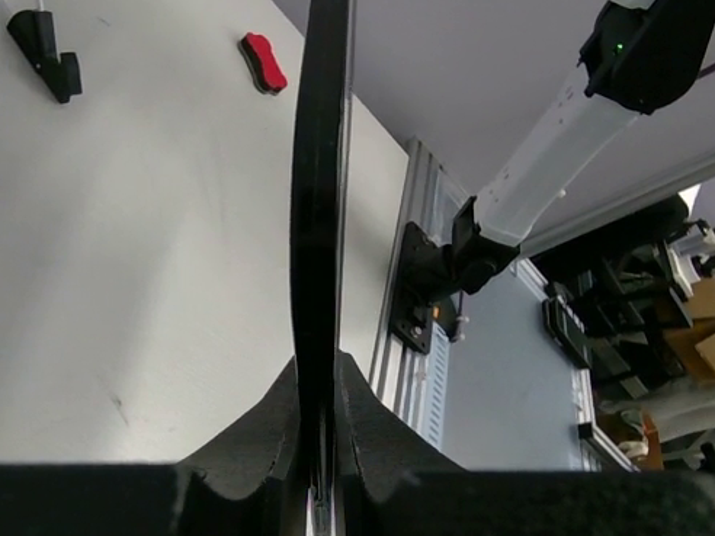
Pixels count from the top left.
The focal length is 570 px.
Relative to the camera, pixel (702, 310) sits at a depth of 235.3 cm.
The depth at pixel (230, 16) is 69.0 cm.
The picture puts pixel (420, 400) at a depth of 67.1 cm.
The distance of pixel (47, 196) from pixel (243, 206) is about 19.9 cm.
